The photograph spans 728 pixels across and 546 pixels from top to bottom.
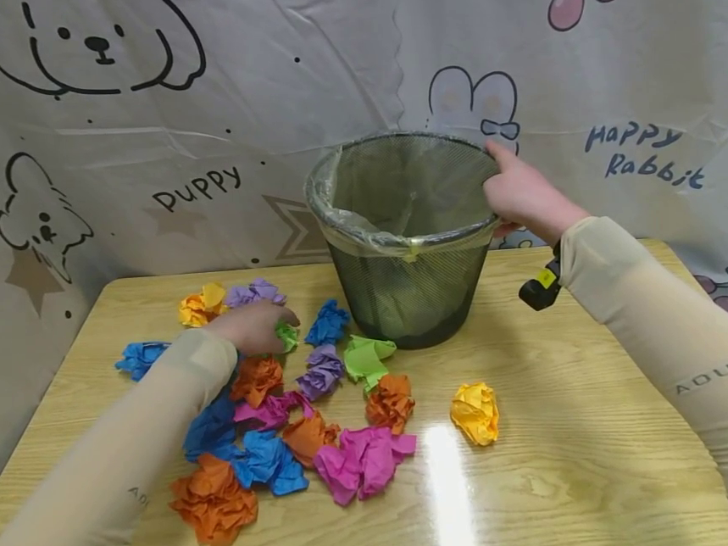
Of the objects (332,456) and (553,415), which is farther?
(553,415)

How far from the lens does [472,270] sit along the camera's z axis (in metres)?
0.554

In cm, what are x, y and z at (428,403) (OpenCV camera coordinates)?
(8.6, 19.2, 55.7)

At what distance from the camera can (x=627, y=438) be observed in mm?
502

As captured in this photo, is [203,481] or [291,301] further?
[291,301]

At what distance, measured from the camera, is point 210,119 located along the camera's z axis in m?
0.545

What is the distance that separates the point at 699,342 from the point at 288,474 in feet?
1.427

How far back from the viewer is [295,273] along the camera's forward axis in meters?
0.751

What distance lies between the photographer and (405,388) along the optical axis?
0.528 metres

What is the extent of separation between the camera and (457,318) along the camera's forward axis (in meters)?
0.630

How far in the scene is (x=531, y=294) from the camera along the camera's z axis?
0.394 metres

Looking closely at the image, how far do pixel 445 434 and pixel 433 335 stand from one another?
0.155 m

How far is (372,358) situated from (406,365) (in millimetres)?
68

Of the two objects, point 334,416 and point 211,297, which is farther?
point 211,297

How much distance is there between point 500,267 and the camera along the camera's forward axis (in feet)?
2.308

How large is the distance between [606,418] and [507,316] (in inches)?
7.77

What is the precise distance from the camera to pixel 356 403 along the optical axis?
57.4cm

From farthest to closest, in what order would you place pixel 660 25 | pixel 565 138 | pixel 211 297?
1. pixel 211 297
2. pixel 565 138
3. pixel 660 25

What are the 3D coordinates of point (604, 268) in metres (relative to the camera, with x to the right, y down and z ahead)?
(0.194, -0.004, 0.330)

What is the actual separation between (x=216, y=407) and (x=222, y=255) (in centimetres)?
31.5

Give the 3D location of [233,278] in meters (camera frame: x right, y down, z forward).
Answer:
(-0.203, 0.009, 0.676)

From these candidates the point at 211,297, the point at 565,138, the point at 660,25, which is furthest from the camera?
the point at 211,297

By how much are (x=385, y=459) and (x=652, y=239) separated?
0.629m
